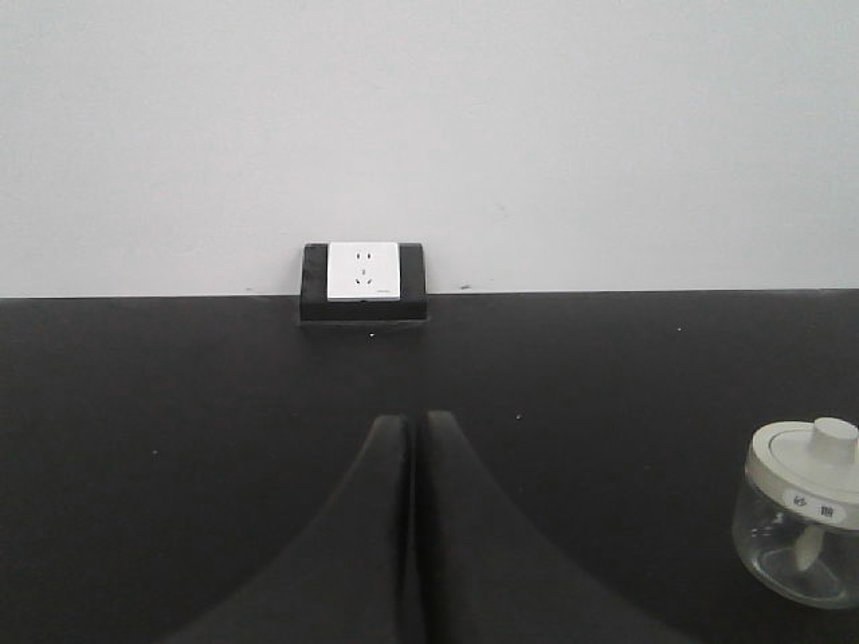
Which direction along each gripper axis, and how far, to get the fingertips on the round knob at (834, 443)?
Right: 232 millimetres / down: 136 millimetres / forward: 200 millimetres
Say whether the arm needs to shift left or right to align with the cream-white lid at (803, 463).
Right
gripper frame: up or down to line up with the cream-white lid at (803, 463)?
Down
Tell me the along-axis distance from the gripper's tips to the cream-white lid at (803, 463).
Approx. 200 millimetres
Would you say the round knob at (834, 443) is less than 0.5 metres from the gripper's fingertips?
Yes
